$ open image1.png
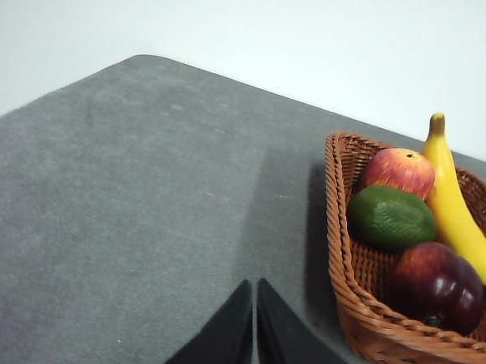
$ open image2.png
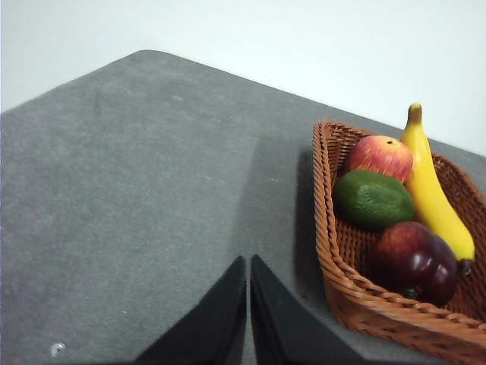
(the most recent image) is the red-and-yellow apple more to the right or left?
right
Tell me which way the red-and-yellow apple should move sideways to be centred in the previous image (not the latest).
left
